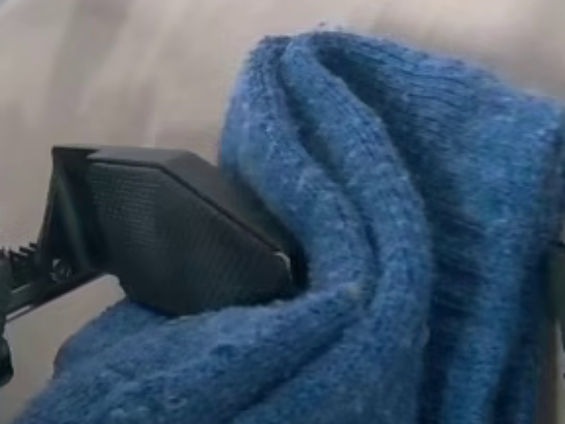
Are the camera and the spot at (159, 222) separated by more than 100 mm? Yep.
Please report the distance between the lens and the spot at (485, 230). The spot at (485, 230) sits 10.6 cm from the camera.
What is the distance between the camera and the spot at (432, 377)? The spot at (432, 377) is at a depth of 10.7 cm.
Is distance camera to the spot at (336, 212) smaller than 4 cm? Nope.
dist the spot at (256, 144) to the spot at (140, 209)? The vector from the spot at (256, 144) to the spot at (140, 209) has a length of 3.2 cm.
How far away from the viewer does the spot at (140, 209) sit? The camera is separated from the spot at (140, 209) by 14.1 cm.
